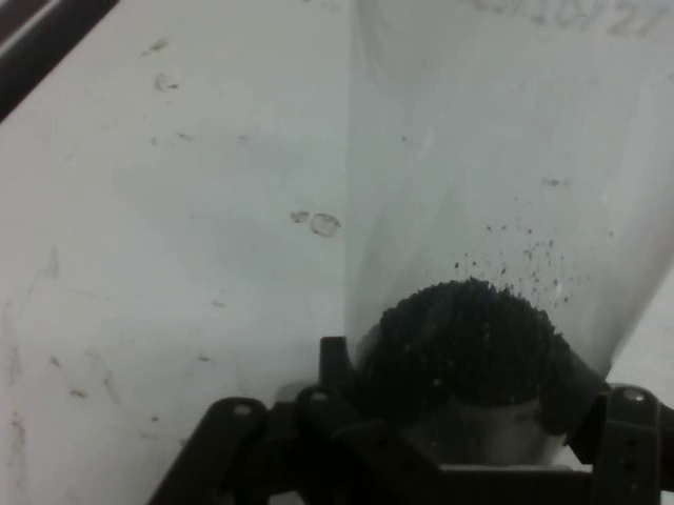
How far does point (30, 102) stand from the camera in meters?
0.30

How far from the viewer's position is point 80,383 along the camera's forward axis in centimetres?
20.3

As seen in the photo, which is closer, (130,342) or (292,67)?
(130,342)

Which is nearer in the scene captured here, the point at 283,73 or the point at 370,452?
the point at 370,452

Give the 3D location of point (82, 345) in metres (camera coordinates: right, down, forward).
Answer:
(-0.084, 0.031, 0.213)

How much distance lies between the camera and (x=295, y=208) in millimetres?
262

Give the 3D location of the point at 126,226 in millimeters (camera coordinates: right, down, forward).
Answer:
(-83, -10, 252)

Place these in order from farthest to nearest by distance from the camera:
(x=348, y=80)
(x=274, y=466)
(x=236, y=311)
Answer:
(x=348, y=80)
(x=236, y=311)
(x=274, y=466)

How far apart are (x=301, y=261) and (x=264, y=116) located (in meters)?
0.10

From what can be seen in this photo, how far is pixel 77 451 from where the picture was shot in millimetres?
188

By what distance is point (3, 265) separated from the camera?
23.6 cm

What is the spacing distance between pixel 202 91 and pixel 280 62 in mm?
47

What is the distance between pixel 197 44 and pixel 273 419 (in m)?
0.27

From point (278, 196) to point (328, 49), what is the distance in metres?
0.12

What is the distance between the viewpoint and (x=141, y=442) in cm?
19.0

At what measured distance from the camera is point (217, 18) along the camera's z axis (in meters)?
0.37

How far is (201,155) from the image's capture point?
0.28 m

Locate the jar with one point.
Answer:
[496, 189]
